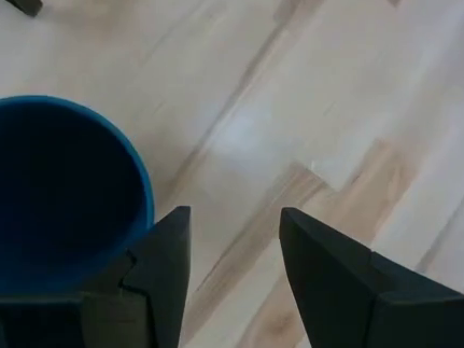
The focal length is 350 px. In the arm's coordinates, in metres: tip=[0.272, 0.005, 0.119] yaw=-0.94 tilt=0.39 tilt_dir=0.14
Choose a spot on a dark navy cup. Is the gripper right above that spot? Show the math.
Dark navy cup: at (62, 190)
Spot straight below the gripper: (186, 189)
Offset right in the picture ≈ -0.076 m
Offset up in the picture ≈ 0.001 m
Picture right, in the arm's axes = (cos(yaw), sin(yaw)) = (cos(-0.94), sin(-0.94)) = (0.590, -0.808)
Picture up, in the arm's axes = (-sin(yaw), cos(yaw)) = (0.808, 0.590)
Move = offset right × picture right + offset up × picture up = -0.076 × (0.590, -0.808) + 0.001 × (0.808, 0.590) = (-0.044, 0.062) m
Target = tip + move = (0.272, 0.005) + (-0.044, 0.062) = (0.228, 0.067) m
Length of the move = √((-0.044)² + 0.062²) = 0.076 m
Lined up (within 0.02 m)? 0.076 ≥ 0.02, so no
